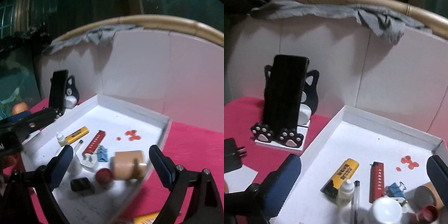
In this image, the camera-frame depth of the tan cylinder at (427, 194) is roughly 7 inches.
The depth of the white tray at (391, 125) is 13 inches.
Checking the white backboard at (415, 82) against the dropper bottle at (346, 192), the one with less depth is the dropper bottle.
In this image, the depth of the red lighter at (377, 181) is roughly 8 inches.
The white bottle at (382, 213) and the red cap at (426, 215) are 3 inches apart.
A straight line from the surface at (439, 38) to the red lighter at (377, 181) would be 12 inches long.
